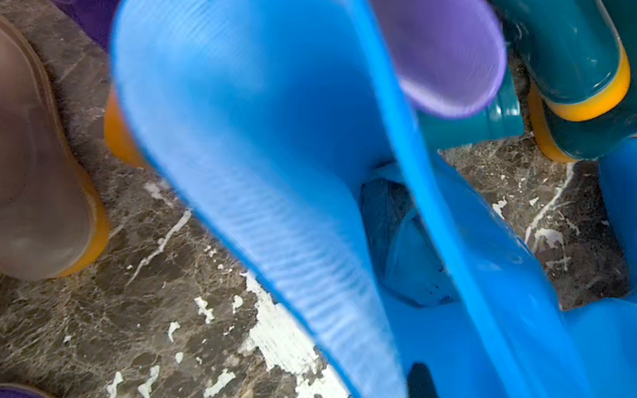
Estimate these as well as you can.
- nearer to lens (the surface at [274, 281] / the surface at [14, 74]): The surface at [274, 281]
- real distance the surface at [47, 366] to the surface at [256, 259]: 35.1 cm
- range to the surface at [532, 9]: 19.9 cm
- far object the surface at [32, 75] vs the surface at [256, 259]: The surface at [32, 75]
- the surface at [271, 373] depth: 35.5 cm
- the surface at [47, 366] distance from lens: 36.3 cm
- the surface at [14, 74] to the surface at [532, 9] straight line: 36.8 cm
